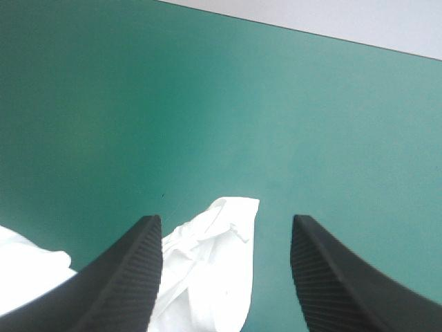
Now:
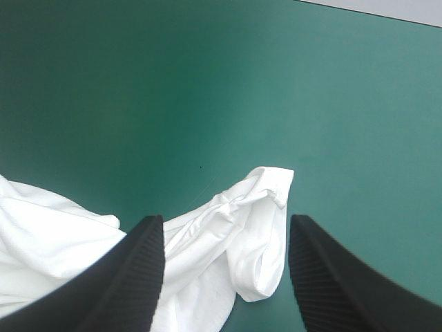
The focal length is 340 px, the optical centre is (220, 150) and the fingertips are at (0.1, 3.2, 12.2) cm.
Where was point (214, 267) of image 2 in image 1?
[175, 305]
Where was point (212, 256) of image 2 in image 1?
[173, 294]
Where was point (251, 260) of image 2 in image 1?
[214, 300]
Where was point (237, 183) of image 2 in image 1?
[199, 215]
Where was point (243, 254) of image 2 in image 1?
[205, 293]
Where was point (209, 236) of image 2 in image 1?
[169, 274]
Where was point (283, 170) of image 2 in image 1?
[248, 200]
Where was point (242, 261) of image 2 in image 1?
[204, 301]
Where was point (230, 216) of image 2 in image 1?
[190, 253]
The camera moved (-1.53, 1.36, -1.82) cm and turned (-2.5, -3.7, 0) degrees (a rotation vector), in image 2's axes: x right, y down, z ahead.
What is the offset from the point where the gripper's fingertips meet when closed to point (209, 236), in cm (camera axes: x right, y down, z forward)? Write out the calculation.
Match in image 1: (169, 274)
Lens distortion: small
Corrected for the turn = (169, 274) rotated by (2.5, 3.7, 0) degrees = (192, 257)
Parallax in y = 257 - 236 = 21 px
Pixels from centre = 257 - 150 = 107 px
Depth = (focal length × move down - pixels from centre × move ahead) / parallax = (340 × 1.36 - 107 × (-1.82)) / 21 = (462.4 - (-194.74)) / 21 = 657.14 / 21 = 31.3 cm
Right of the camera = (x - centre x) × depth / focal length = (209 - 220) × 31.3 / 340 = -1.0 cm
Down from the camera = (y - centre y) × depth / focal length = (236 - 150) × 31.3 / 340 = 7.9 cm
Offset = (right, down, depth) - fingertips = (-1.0, 7.9, 31.3) - (0.1, 3.2, 12.2) = (-1.1, 4.7, 19.1) cm
Would closing now pinch that exact spot? no
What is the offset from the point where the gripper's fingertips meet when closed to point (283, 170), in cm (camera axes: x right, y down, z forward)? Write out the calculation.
Match in image 1: (248, 200)
Lens distortion: small
Corrected for the turn = (248, 200) rotated by (2.5, 3.7, 0) degrees = (270, 185)
Parallax in y = 185 - 170 = 15 px
Pixels from centre = 185 - 150 = 35 px
Depth = (focal length × move down - pixels from centre × move ahead) / parallax = (340 × 1.36 - 35 × (-1.82)) / 15 = (462.4 - (-63.7)) / 15 = 526.1 / 15 = 35.1 cm
Right of the camera = (x - centre x) × depth / focal length = (283 - 220) × 35.1 / 340 = 6.5 cm
Down from the camera = (y - centre y) × depth / focal length = (170 - 150) × 35.1 / 340 = 2.1 cm
Offset = (right, down, depth) - fingertips = (6.5, 2.1, 35.1) - (0.1, 3.2, 12.2) = (6.4, -1.1, 22.9) cm
Would closing now pinch that exact spot? no
